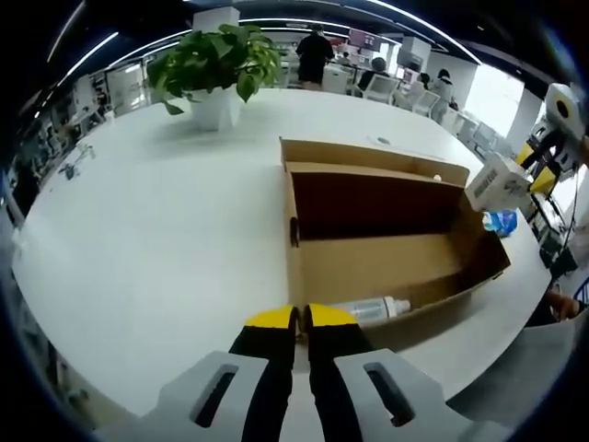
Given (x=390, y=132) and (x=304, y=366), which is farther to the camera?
(x=390, y=132)

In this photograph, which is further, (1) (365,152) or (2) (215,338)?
(1) (365,152)

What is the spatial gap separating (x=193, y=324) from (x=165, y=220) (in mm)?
169

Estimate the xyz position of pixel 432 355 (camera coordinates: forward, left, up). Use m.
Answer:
(0.152, -0.159, -0.167)

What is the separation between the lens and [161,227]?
23.8cm

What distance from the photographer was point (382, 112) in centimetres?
74.5

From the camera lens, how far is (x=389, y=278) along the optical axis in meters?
0.22

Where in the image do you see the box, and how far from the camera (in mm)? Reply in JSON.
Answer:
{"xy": [387, 266], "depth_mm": 233}

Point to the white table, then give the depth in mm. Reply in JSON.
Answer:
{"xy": [156, 240], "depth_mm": 224}

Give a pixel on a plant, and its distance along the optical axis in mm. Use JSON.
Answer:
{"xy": [216, 63], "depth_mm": 284}

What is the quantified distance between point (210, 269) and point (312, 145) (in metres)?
0.26

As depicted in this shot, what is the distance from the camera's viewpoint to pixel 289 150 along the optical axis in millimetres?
332

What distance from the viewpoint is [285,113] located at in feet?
1.86

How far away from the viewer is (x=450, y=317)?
0.17m

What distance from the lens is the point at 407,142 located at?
21.28 inches

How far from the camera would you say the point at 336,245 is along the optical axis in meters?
0.25

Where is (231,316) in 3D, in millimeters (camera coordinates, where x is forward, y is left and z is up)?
(178, 74, -103)

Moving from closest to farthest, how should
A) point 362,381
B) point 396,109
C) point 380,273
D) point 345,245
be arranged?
point 362,381, point 380,273, point 345,245, point 396,109

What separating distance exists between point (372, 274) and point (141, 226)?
0.35 metres

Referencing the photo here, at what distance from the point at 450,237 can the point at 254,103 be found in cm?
74.1
